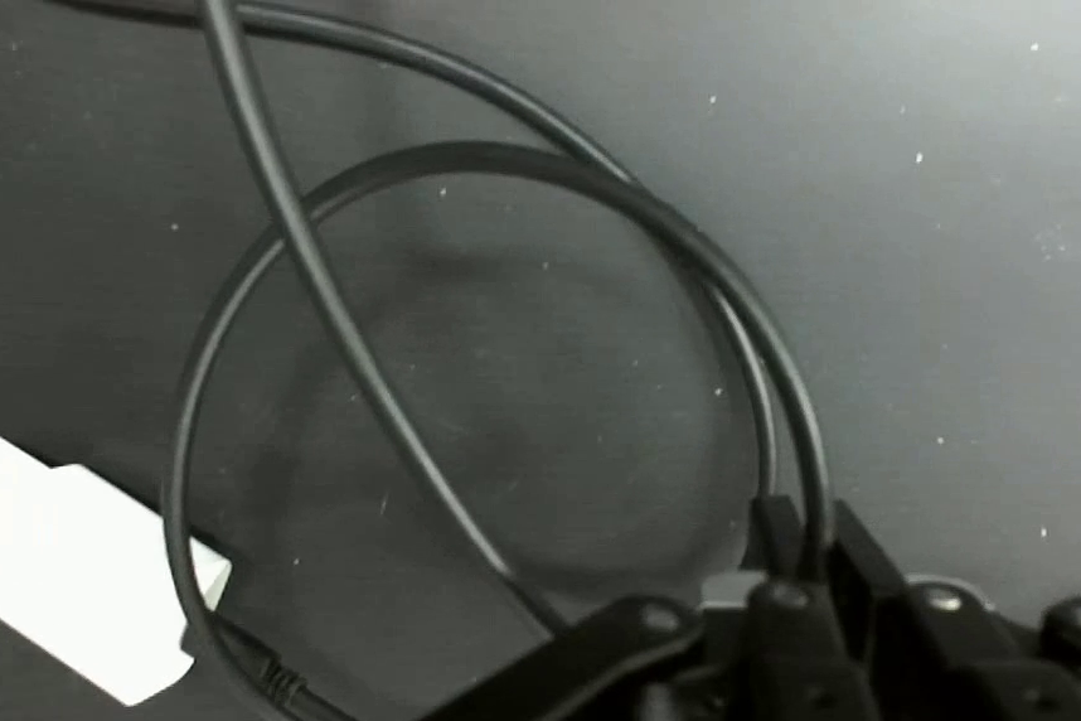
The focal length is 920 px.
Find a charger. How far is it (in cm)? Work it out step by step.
Pixel: (52, 533)
Endpoints: (6, 622), (104, 479)
Span in pixels = √((104 - 6)² + (622 - 479)²) = 173 px
Actual span ≈ 4.6 cm
Distance = focal length × actual span / span in pixels = 920 × 4.6 / 173 = 24.5 cm
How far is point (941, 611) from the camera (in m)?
0.124
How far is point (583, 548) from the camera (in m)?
0.249
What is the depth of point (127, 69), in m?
0.215
